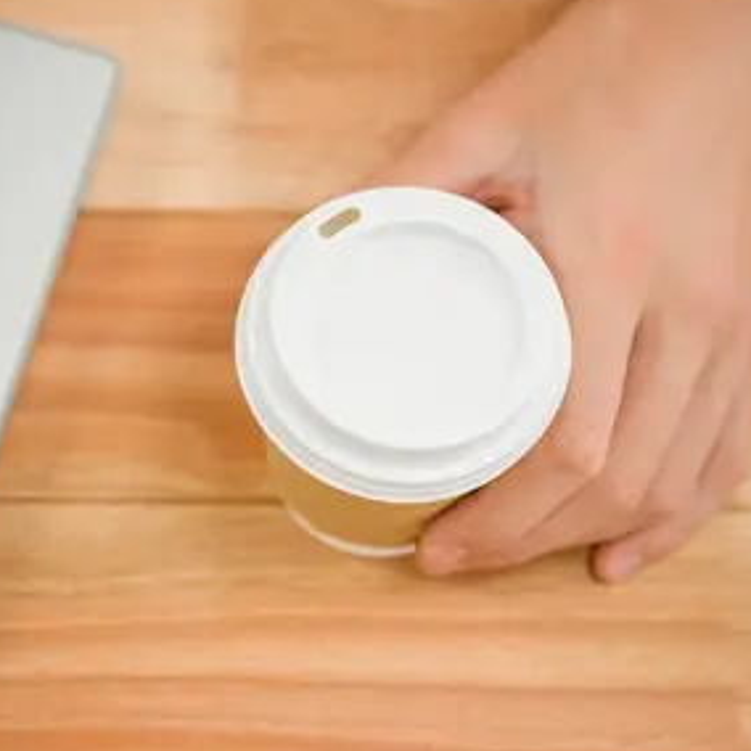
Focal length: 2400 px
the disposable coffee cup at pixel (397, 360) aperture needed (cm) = 8.7
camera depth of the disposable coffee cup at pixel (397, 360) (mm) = 630
